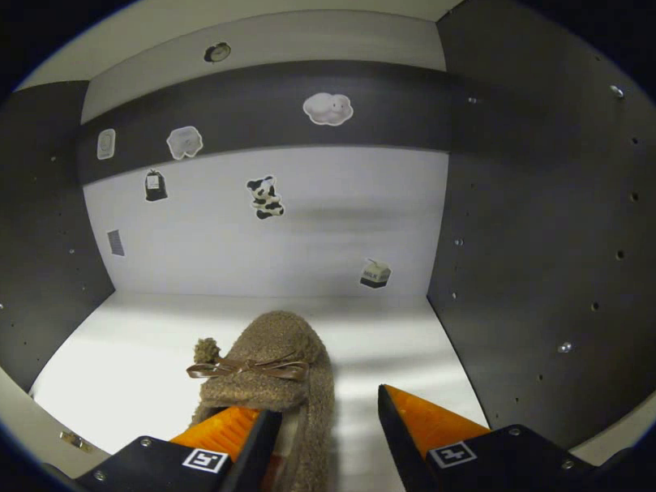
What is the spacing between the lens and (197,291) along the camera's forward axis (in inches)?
13.09

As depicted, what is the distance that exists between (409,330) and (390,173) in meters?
0.200

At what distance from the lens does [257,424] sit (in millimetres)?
85

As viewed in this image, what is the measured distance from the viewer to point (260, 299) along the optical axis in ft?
1.097

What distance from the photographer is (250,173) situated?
0.861 ft

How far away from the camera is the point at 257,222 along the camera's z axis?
0.948 feet

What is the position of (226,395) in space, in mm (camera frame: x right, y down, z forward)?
(-52, 86, 104)

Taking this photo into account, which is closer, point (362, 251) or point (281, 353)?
point (281, 353)

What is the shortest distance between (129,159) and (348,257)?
12.71 inches

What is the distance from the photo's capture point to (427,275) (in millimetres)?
322

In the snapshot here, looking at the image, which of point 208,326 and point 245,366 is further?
point 208,326

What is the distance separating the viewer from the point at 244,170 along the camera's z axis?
0.856ft

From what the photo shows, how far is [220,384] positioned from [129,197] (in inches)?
12.01

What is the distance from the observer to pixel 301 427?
99 millimetres

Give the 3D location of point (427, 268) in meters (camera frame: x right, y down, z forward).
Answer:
(0.129, 0.031, 0.317)

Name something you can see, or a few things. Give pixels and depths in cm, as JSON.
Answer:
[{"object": "bow", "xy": [246, 367], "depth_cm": 12.6}]

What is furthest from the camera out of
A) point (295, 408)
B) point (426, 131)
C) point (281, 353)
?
point (426, 131)

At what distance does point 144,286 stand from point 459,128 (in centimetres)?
48.5
